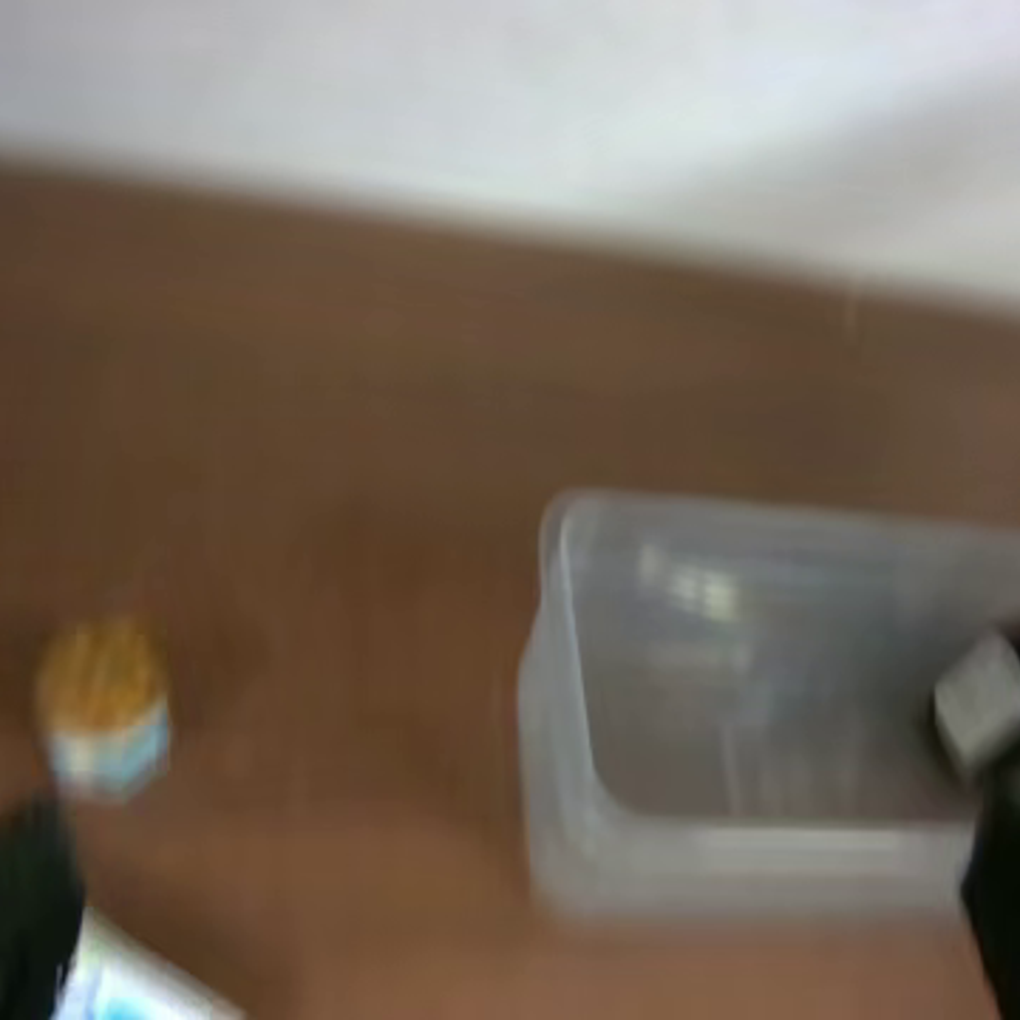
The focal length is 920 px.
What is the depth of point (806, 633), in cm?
41.6
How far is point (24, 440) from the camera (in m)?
0.424
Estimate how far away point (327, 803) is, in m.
0.348
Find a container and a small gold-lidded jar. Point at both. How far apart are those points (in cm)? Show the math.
Container: at (752, 633), depth ≈ 41.3 cm
Small gold-lidded jar: at (106, 712), depth ≈ 30.3 cm
Offset across the image ≈ 24.0 cm
Depth offset = 41.3 − 30.3 = 11.0 cm
Straight-line distance = √(offset across the image² + depth offset²) = √(24.0² + 11.0²) = 26.4 cm
